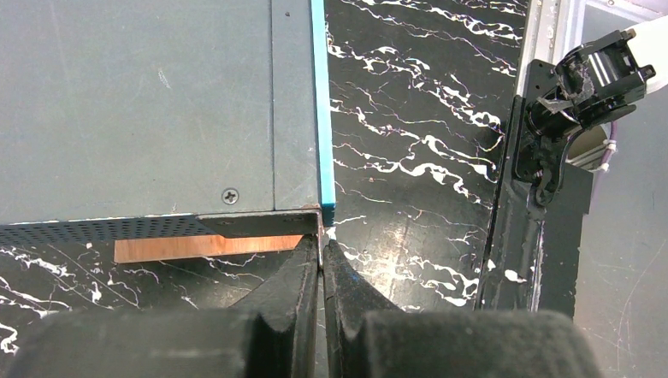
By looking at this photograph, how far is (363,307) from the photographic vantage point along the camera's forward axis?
78 millimetres

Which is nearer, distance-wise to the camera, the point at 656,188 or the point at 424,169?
the point at 424,169

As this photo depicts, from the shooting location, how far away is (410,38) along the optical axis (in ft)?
1.80

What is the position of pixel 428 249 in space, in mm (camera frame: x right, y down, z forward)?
(116, 74, 456)

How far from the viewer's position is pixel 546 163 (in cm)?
50.5

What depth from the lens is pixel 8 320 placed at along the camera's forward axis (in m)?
0.37

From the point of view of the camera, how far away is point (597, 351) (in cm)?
44.7

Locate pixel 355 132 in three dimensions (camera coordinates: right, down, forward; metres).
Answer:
(0.028, -0.075, 0.489)

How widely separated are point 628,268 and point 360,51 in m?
0.46

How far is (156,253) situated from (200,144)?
1.066ft

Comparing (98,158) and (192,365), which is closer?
(192,365)

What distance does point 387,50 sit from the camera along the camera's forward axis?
536mm

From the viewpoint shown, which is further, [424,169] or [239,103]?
[424,169]

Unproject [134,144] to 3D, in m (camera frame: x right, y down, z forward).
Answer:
(-0.067, -0.015, 0.122)

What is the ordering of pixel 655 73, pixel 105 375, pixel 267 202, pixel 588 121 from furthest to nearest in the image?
pixel 588 121, pixel 655 73, pixel 267 202, pixel 105 375

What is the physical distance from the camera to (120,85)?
12.8cm

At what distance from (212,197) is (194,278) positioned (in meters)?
0.33

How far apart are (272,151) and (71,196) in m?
0.07

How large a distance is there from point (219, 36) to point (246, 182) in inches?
2.24

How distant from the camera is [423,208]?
47.1 centimetres

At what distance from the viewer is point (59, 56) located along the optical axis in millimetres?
130

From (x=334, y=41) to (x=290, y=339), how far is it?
1.742 feet

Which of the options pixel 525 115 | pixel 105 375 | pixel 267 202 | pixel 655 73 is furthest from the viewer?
pixel 525 115
